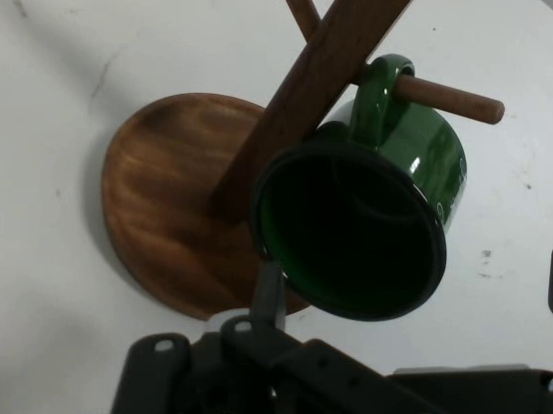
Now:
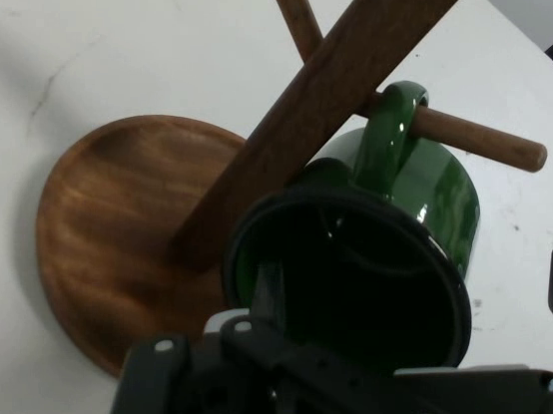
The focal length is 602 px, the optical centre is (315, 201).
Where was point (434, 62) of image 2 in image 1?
[452, 34]
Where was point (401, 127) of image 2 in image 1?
[385, 91]
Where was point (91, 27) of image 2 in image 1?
[137, 19]
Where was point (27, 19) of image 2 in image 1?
[84, 14]
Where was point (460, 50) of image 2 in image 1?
[479, 22]
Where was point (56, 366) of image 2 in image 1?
[122, 296]
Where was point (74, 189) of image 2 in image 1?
[130, 155]
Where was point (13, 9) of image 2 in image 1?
[72, 6]
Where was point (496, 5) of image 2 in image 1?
out of view
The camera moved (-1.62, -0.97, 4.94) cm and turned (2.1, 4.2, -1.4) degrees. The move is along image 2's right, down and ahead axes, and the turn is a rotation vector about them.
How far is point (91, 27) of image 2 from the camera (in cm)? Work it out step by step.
In image 1: (137, 19)
Lens distortion: small
With the camera's turn undone = (137, 19) rotated by (-2.1, -4.2, 1.4) degrees = (94, 34)
Parallax in y = 34 - 27 = 7 px, too small to triangulate
Depth by eye ≈ 34.4 cm
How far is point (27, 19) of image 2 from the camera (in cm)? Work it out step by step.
In image 1: (84, 14)
Lens distortion: small
With the camera's turn undone = (84, 14) rotated by (-2.1, -4.2, 1.4) degrees = (39, 26)
Parallax in x = 39 - 27 = 12 px
Pixels from centre = 39 - 315 = -276 px
Depth = (focal length * move right - pixels from centre * move ahead) / parallax = (602 * (-1.62) - (-276) * 4.94) / 12 = (-975.24 - (-1363.44)) / 12 = 388.2 / 12 = 32.4 cm
